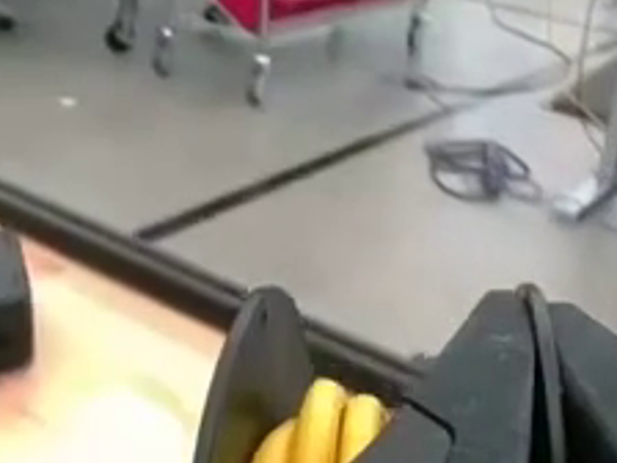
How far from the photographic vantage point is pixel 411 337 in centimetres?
189.5

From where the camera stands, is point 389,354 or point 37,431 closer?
point 37,431

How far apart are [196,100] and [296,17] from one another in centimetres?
46.4

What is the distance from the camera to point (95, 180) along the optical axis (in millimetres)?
2476

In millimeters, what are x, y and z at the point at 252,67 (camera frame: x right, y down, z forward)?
(-201, -620, 3408)

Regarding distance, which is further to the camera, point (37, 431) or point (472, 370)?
point (37, 431)

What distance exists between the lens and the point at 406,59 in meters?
3.773

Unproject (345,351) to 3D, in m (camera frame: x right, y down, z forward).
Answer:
(0.021, 0.061, 0.462)

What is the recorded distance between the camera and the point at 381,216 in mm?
2398

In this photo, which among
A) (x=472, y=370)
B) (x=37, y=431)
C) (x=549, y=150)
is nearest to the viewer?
(x=472, y=370)

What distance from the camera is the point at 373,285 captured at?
6.838 feet

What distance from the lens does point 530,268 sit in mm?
2197

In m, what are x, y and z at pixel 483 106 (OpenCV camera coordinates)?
(0.668, -0.476, 3.314)

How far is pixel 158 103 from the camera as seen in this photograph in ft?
9.921

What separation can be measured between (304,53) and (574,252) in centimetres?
176.9

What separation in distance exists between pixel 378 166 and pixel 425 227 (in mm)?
400

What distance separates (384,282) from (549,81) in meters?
1.945

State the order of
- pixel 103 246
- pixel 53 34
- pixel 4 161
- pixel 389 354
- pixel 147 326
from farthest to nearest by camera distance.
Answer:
1. pixel 53 34
2. pixel 4 161
3. pixel 103 246
4. pixel 147 326
5. pixel 389 354

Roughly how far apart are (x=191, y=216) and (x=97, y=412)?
6.211 ft

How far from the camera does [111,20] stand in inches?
150.90

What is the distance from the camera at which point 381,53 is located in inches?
148.90

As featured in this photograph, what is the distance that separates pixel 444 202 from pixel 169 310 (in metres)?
2.055

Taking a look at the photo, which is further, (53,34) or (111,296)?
(53,34)
